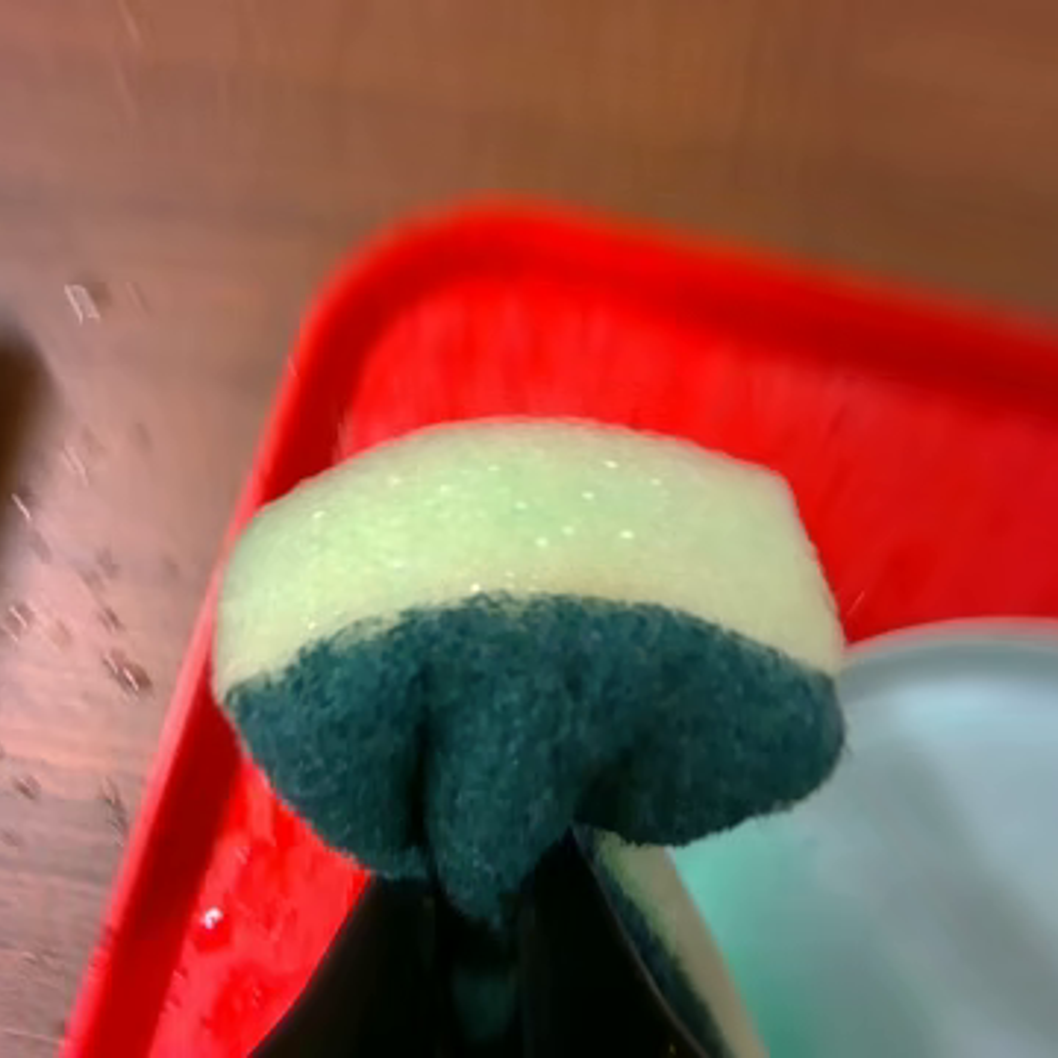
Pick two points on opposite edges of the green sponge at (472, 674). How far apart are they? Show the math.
Actual size ≈ 4.9 cm
Edge pixels: (265, 766), (800, 530)
Apparent size = √((800 − 265)² + (766 − 530)²) = 585 px
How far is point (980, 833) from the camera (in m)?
0.208
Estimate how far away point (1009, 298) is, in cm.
25.0
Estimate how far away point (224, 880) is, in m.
0.207
